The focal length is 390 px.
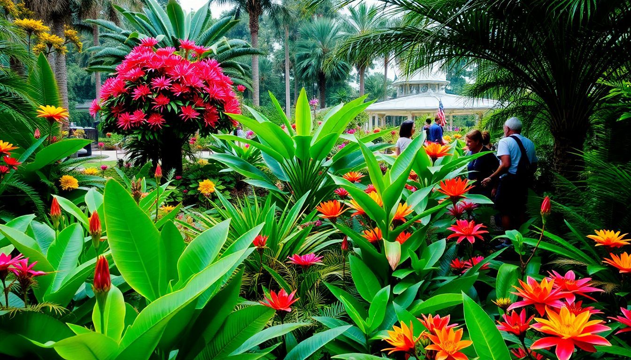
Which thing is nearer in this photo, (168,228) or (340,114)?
(168,228)

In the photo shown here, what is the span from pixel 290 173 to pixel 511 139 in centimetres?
220

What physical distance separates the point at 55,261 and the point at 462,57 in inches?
192

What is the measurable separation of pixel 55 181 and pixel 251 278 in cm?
203

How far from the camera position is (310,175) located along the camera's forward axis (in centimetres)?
318

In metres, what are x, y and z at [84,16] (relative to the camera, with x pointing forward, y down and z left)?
(16.59, -6.96, 9.81)

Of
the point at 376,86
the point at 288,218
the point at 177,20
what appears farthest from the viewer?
the point at 376,86

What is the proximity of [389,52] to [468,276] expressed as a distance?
425 centimetres

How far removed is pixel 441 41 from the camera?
14.7 ft

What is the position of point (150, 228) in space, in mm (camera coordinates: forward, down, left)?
(1061, 131, 448)

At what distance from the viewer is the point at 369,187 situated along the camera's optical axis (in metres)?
2.30

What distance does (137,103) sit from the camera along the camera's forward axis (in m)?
4.56

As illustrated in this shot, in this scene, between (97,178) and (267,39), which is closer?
(97,178)

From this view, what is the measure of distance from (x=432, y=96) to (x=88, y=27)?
20.6 meters

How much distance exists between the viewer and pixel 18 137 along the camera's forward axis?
297 cm

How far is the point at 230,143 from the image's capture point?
5.32 meters

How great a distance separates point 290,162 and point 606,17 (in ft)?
10.7

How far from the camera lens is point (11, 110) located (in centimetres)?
295

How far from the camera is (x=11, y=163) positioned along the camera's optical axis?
2.25 metres

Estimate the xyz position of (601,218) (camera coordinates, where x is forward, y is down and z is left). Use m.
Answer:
(1.95, 0.19, -1.43)

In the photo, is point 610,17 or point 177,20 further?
point 177,20

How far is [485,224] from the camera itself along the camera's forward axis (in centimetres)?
245

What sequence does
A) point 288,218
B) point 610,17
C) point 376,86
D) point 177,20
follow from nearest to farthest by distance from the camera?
point 288,218, point 610,17, point 177,20, point 376,86
